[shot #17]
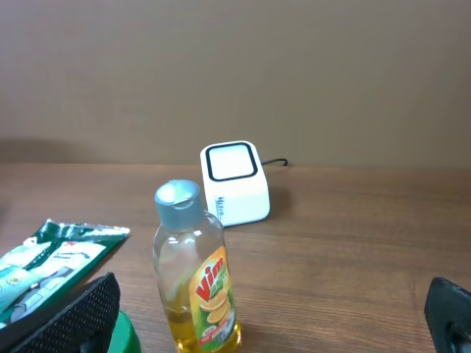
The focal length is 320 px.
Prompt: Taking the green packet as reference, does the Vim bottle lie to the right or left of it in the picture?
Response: right

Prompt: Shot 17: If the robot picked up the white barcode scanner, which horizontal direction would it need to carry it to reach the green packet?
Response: left

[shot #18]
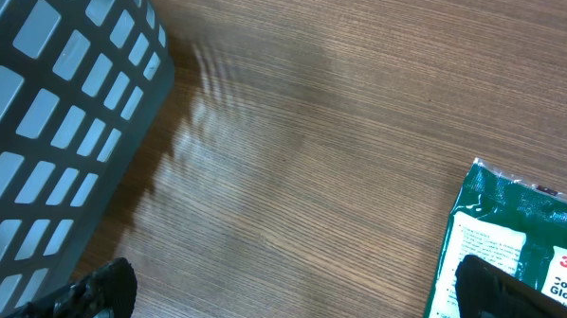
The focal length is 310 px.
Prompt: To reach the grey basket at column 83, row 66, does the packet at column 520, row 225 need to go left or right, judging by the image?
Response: left

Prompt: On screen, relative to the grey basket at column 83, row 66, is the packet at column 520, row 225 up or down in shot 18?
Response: down

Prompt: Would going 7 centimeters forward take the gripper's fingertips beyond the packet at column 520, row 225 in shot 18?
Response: nope

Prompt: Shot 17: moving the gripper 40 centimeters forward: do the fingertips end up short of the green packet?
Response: nope

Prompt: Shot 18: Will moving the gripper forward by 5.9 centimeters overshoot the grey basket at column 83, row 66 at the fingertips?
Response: nope

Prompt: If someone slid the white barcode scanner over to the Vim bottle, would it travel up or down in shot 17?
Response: down

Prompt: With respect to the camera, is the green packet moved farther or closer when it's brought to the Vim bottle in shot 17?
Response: closer

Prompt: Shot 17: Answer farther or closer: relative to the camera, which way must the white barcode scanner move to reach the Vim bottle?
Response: closer

